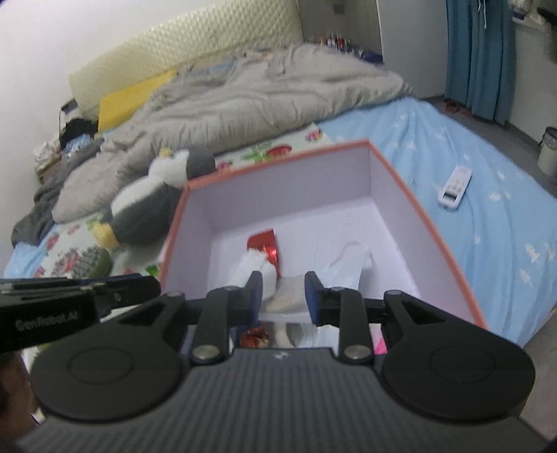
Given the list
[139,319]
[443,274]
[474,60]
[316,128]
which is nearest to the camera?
[139,319]

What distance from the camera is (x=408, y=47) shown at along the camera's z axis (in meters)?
1.487

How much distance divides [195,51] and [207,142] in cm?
138.6

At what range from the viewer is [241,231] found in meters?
0.475

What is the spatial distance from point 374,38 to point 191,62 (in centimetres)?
135.4

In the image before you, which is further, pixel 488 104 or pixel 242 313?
pixel 488 104

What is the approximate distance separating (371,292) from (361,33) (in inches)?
79.21

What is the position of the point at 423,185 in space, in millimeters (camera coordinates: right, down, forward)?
(279, -59, 456)

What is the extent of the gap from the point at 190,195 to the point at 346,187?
26.9 centimetres

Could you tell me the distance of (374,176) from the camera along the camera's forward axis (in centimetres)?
40.4

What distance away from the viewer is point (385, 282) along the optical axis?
335 millimetres

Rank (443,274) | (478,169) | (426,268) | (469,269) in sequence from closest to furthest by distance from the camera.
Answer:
(443,274), (426,268), (469,269), (478,169)

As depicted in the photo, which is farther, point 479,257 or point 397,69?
point 397,69

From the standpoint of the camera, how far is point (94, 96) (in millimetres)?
1457

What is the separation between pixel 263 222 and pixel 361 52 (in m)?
1.748

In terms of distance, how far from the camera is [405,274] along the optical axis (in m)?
0.334

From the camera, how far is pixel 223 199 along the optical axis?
438mm

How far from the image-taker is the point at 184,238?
14.18 inches

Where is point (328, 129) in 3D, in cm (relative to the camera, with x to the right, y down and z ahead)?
(12.6, -23.6, 67.6)

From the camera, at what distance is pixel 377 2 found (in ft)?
3.982

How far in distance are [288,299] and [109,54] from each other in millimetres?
2103

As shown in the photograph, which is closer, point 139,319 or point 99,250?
point 139,319

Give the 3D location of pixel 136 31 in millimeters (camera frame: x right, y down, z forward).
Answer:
(-1096, -1378, 1339)
